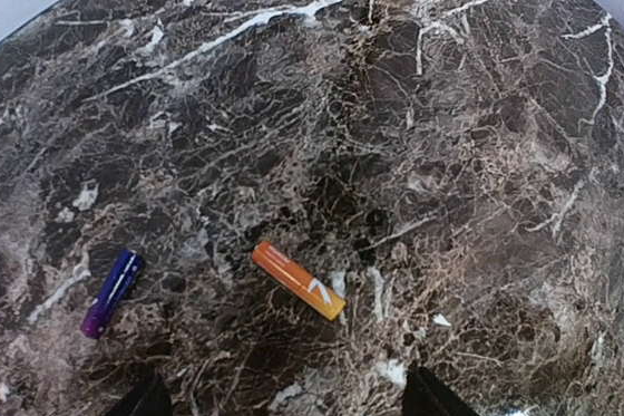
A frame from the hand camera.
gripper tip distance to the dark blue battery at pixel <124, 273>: 9.2 centimeters
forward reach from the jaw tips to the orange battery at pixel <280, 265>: 6.6 centimeters
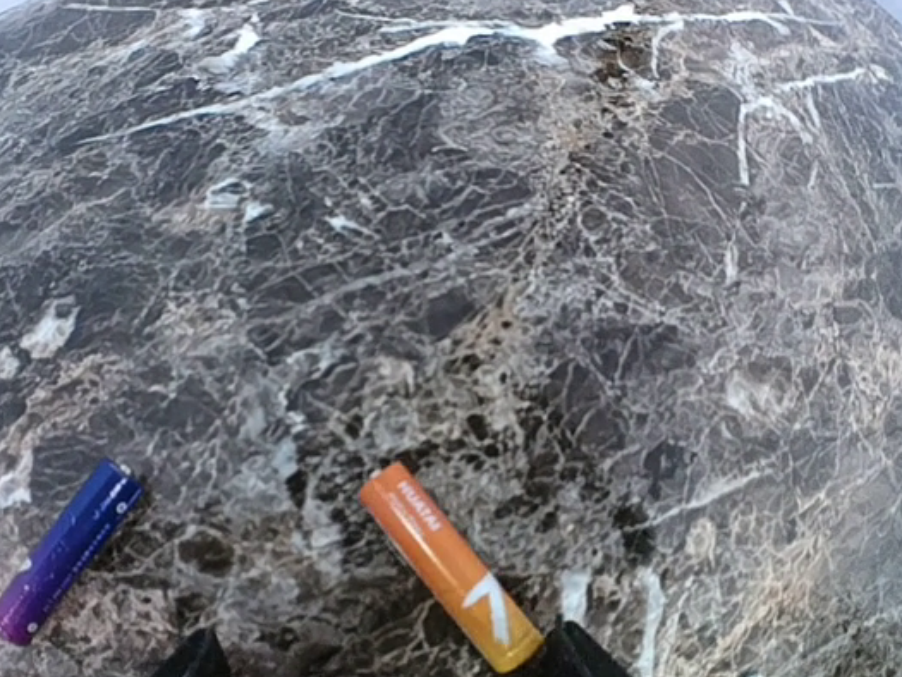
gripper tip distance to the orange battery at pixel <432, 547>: 2.1 centimeters
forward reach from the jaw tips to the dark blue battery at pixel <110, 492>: 1.9 centimeters
